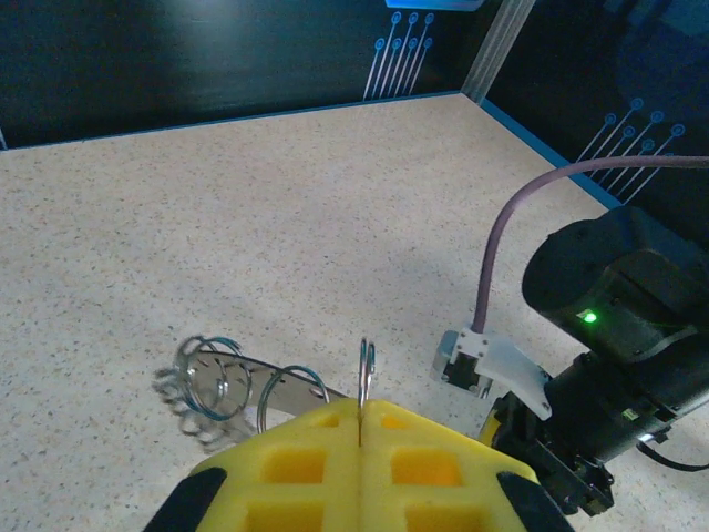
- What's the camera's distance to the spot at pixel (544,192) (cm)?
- Estimated at 67.2 cm.
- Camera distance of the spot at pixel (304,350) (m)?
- Approximately 0.378 m.
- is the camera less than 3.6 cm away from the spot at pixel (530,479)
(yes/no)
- No.
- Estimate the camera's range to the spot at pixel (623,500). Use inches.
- Maybe 14.3 in.
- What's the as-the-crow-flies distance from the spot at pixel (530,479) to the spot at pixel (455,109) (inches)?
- Straight line: 31.7 in.
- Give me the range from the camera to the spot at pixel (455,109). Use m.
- 0.785 m from the camera.
